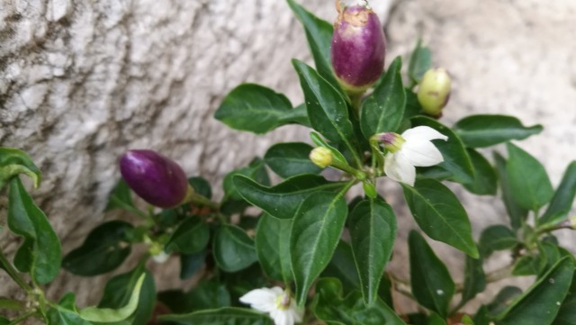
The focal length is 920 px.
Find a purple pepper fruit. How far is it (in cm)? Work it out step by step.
Position in the image: (154, 177)
Opposite edges: (121, 156), (184, 196)
Apparent size = √((184 − 121)² + (196 − 156)²) = 75 px
True size ≈ 2.6 cm
Distance from the camera = focal length × true size ÷ apparent size = 920 × 2.6 ÷ 75 = 31.9 cm
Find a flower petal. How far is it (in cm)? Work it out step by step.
Position in the image: (421, 153)
Opposite edges: (401, 148), (443, 158)
Apparent size = √((443 − 401)² + (158 − 148)²) = 43 px
True size ≈ 1.3 cm
Distance from the camera = focal length × true size ÷ apparent size = 920 × 1.3 ÷ 43 = 27.8 cm
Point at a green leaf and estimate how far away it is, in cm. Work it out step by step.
Position in the image: (315, 238)
Opposite edges: (298, 303), (329, 193)
Apparent size = √((329 − 298)² + (303 − 193)²) = 114 px
True size ≈ 3.5 cm
Distance from the camera = focal length × true size ÷ apparent size = 920 × 3.5 ÷ 114 = 28.2 cm
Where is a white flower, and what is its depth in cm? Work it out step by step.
Position in the image: (410, 152)
Opposite edges: (384, 169), (441, 133)
Apparent size = √((441 − 384)² + (169 − 133)²) = 67 px
True size ≈ 2.0 cm
Distance from the camera = focal length × true size ÷ apparent size = 920 × 2.0 ÷ 67 = 27.5 cm
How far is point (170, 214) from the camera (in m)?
0.353
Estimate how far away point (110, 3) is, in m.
0.323
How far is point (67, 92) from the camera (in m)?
0.320
